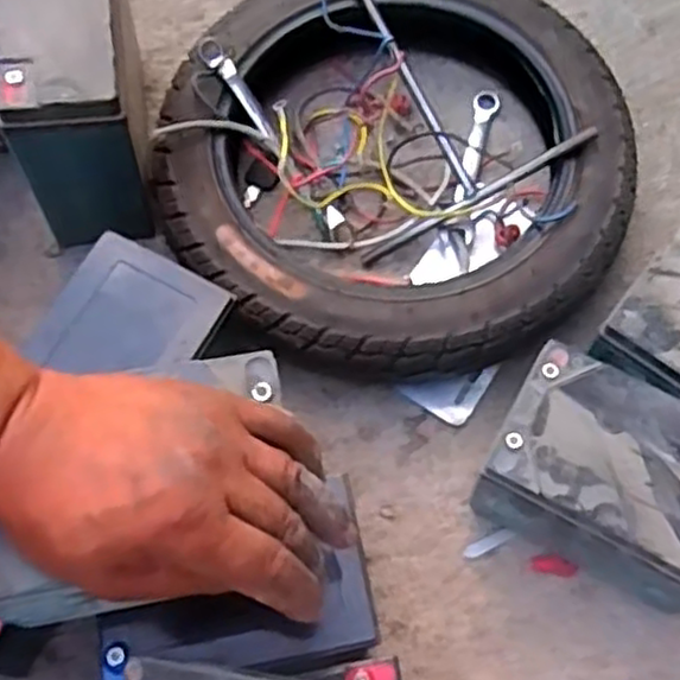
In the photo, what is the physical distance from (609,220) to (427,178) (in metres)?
0.16

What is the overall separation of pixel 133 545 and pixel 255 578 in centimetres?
5.1

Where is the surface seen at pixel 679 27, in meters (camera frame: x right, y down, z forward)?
(0.302, -0.277, 0.722)

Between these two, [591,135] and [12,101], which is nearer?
[12,101]

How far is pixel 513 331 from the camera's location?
55.8cm

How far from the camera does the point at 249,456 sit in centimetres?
35.7

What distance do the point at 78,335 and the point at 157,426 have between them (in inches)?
8.02

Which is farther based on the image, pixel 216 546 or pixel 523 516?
pixel 523 516

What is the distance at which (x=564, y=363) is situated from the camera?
51.2cm

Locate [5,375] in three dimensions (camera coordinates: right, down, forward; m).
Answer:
(-0.135, 0.014, 0.341)

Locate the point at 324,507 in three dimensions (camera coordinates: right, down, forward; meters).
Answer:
(-0.007, 0.076, 0.377)

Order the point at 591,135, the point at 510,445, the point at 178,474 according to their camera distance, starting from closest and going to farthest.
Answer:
1. the point at 178,474
2. the point at 510,445
3. the point at 591,135

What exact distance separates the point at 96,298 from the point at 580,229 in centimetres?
33.0

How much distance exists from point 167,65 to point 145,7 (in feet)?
0.22

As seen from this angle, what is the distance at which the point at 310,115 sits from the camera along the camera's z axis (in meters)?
0.70

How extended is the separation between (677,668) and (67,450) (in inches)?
16.41

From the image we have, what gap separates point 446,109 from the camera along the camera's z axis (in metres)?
0.69

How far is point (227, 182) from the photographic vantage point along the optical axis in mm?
614

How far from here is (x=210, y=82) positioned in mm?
625

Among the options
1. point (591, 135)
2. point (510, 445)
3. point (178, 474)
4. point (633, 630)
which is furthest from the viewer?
point (591, 135)

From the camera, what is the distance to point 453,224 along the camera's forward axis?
25.05 inches

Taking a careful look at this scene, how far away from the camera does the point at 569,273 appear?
56.5 cm
